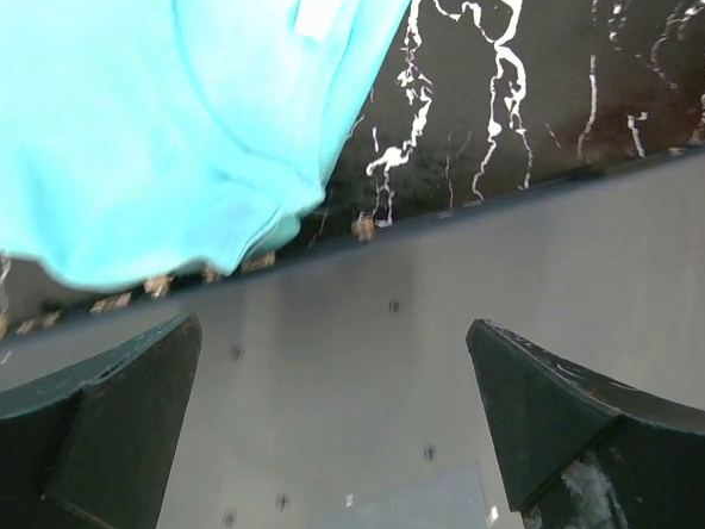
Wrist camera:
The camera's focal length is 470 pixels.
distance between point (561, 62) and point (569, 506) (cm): 23
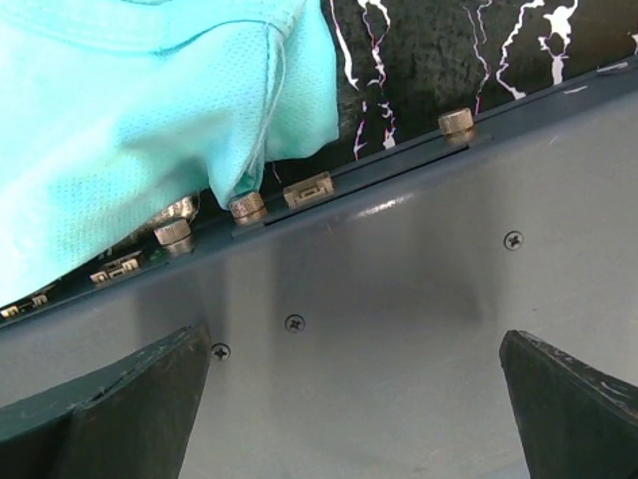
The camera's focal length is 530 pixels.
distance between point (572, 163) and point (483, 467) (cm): 10
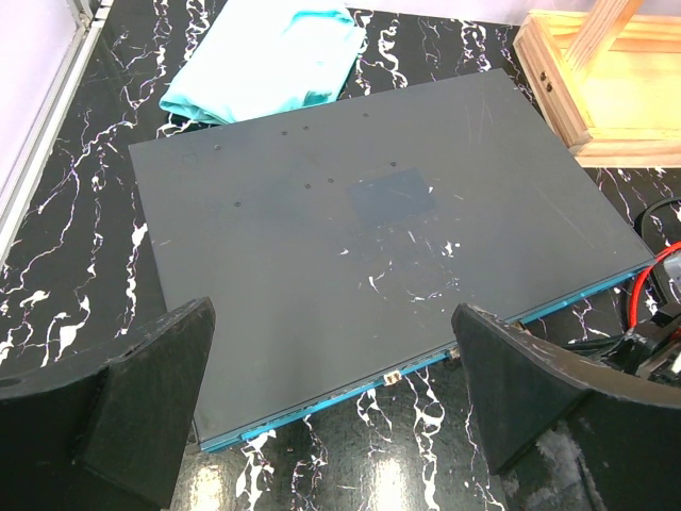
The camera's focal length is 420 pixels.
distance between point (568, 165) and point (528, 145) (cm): 5
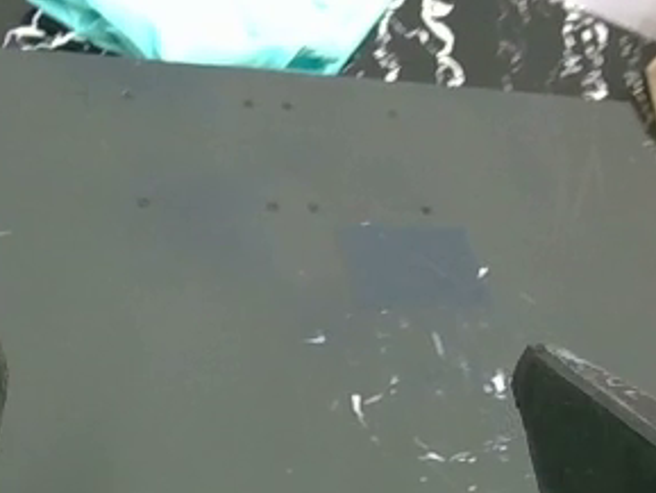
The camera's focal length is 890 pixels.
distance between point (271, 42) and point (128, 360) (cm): 26
